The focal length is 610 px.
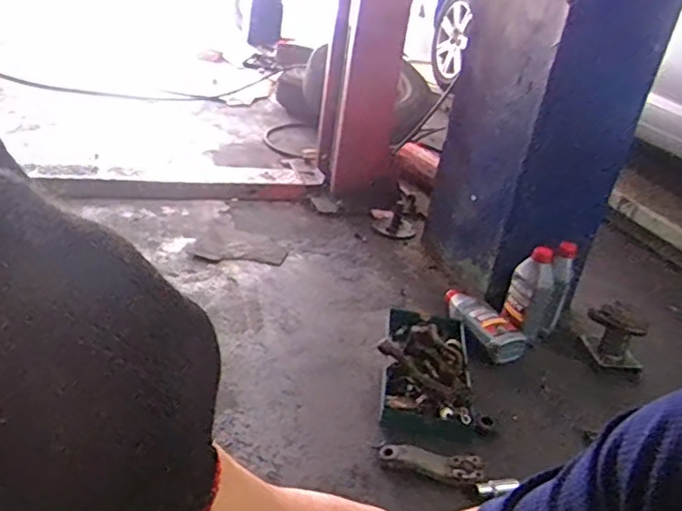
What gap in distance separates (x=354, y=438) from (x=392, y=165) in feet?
4.99

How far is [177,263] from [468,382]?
0.83 metres

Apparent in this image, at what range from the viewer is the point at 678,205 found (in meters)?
2.18

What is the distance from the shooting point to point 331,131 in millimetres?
2376

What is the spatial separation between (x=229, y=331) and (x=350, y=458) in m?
0.45

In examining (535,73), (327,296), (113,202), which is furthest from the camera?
(113,202)

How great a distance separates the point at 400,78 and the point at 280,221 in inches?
47.29

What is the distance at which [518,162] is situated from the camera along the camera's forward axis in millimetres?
1656

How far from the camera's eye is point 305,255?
1810mm

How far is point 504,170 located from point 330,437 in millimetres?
896

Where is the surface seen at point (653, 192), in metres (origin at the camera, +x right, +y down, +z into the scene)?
(1.158, -0.235, 2.266)

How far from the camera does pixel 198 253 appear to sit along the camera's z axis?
174.9cm

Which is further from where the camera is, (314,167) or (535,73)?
(314,167)

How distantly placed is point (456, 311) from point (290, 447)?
23.88 inches

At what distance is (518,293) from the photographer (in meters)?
1.50

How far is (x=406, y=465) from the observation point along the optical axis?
1099 mm

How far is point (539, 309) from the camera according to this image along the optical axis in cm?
149.6

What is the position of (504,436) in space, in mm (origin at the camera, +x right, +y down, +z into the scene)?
(321, 355, 1198)

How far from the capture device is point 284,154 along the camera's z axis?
2690 mm

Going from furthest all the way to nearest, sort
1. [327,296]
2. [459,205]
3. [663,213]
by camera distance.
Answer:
[663,213], [459,205], [327,296]

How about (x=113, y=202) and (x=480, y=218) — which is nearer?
(x=480, y=218)

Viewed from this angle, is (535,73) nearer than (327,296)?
Yes

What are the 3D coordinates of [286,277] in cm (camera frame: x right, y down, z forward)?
(-15.0, 6.2, 167.6)
